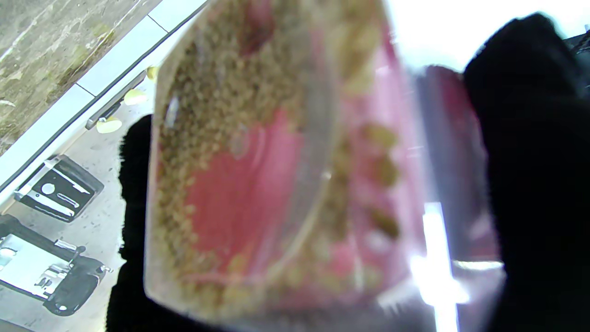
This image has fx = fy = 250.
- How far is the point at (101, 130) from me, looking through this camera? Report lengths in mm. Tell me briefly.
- The range from the camera to the point at (101, 130) is 539 millimeters.
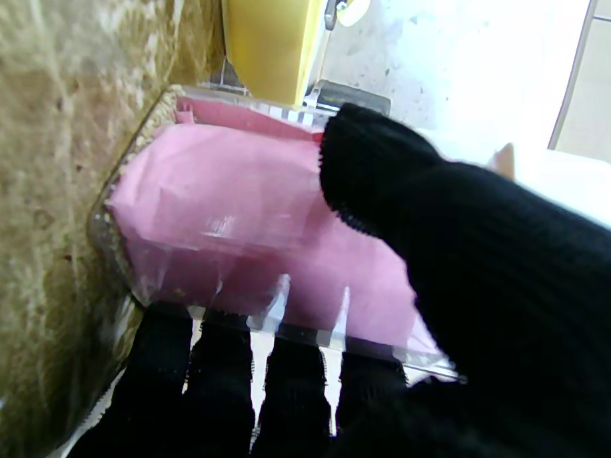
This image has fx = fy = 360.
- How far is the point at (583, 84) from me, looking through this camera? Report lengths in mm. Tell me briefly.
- The range from the camera to the point at (583, 84) is 471 millimeters.
